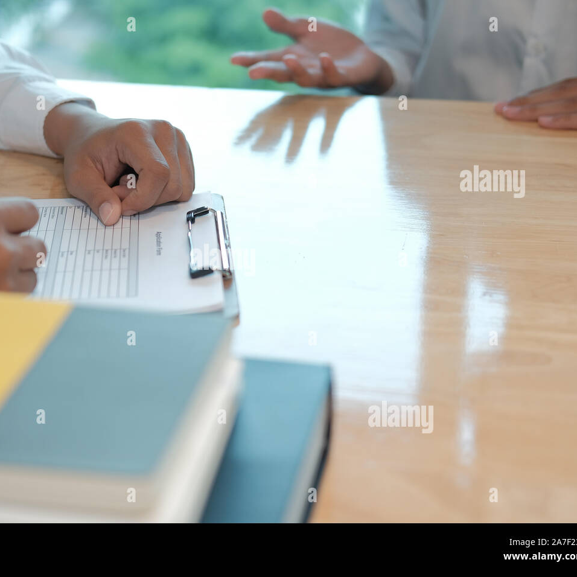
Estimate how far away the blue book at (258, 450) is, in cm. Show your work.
Endpoints: (297, 362), (255, 523)
Physical size ≈ 9.6 cm
Apparent size = √((297 - 255)² + (523 - 362)²) = 166 px
Focal length ≈ 680 px
Distance = focal length × physical size / apparent size = 680 × 9.6 / 166 = 39.3 cm
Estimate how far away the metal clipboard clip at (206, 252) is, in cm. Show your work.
Endpoints: (205, 206), (208, 275)
Physical size ≈ 6.2 cm
Apparent size = √((208 - 205)² + (275 - 206)²) = 69 px
Distance = focal length × physical size / apparent size = 680 × 6.2 / 69 = 61.1 cm
